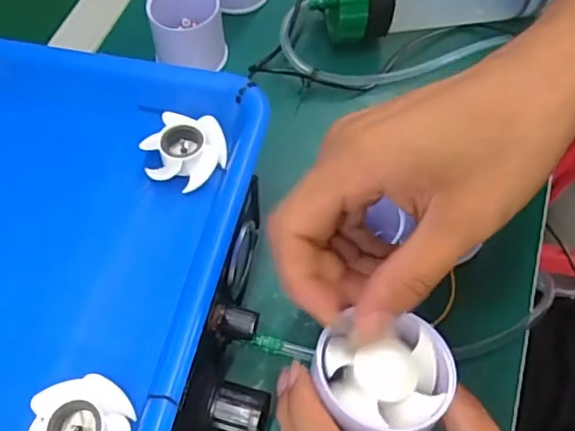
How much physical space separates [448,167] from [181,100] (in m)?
0.169

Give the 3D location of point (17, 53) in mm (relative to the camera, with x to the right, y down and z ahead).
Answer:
(-160, -96, 321)

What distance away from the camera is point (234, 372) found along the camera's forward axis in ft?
1.066

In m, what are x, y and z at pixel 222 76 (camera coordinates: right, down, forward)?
(-0.036, -0.076, 0.305)

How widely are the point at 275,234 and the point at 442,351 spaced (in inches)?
3.09

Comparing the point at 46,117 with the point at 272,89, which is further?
the point at 272,89

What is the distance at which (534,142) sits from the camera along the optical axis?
201mm

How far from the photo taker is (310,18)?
1.517 ft

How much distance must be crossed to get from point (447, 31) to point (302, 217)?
308 mm

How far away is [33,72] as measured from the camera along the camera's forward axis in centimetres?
31.8

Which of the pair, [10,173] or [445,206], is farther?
[10,173]

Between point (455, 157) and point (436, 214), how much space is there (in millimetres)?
20

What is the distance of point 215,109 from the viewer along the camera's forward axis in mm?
309

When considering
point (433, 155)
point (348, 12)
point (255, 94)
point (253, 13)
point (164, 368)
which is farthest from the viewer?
point (253, 13)

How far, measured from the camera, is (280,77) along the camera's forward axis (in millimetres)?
411

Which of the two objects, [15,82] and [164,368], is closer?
[164,368]

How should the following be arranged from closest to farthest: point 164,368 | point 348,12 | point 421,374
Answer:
point 421,374, point 164,368, point 348,12

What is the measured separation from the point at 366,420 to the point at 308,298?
0.158 feet

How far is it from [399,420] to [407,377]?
0.052 ft

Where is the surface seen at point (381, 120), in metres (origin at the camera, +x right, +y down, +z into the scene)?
(0.033, -0.034, 0.203)

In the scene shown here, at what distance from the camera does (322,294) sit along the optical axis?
21.1 centimetres

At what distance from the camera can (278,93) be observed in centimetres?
41.4

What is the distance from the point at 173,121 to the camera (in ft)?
0.981
